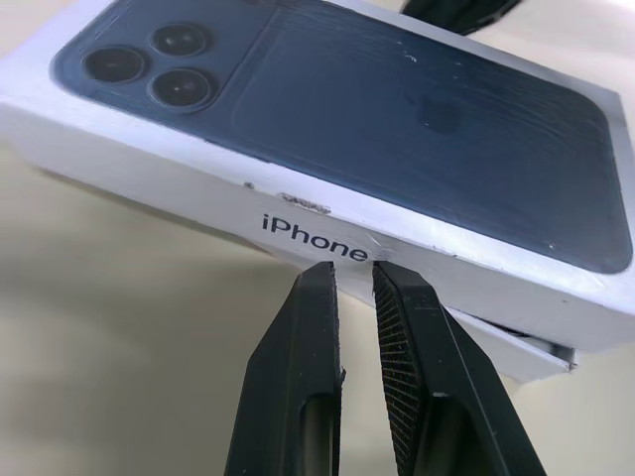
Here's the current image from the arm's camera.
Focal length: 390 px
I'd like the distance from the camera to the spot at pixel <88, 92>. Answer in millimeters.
98
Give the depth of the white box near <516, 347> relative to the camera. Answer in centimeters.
11.1
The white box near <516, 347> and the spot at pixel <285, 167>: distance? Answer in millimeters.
82
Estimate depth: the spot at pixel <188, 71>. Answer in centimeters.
10.5
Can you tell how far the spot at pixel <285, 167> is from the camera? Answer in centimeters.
9.4
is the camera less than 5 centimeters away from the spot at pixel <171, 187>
No
